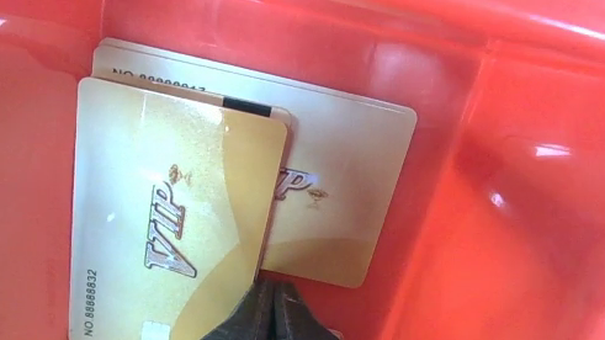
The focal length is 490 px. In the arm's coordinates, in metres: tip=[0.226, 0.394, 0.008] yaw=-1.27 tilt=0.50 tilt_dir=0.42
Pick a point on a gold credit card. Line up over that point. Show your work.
Gold credit card: pixel (178, 173)
Going straight down, the gripper lands at: (272, 280)
Gap right in the picture ≈ -0.028 m
Gap up in the picture ≈ 0.036 m
Picture right, in the arm's axes = (cos(yaw), sin(yaw)) = (cos(-1.27), sin(-1.27)) = (0.296, -0.955)
Picture up, in the arm's axes = (-sin(yaw), cos(yaw)) = (0.955, 0.296)
Move = gap right * picture right + gap up * picture up = -0.028 * (0.296, -0.955) + 0.036 * (0.955, 0.296) = (0.026, 0.037) m
New position = tip + move = (0.226, 0.394) + (0.026, 0.037) = (0.252, 0.431) m
Length of the move = sqrt(0.026^2 + 0.037^2) = 0.045 m
Lined up before the move (within 0.02 m)? 0.045 >= 0.02, so no
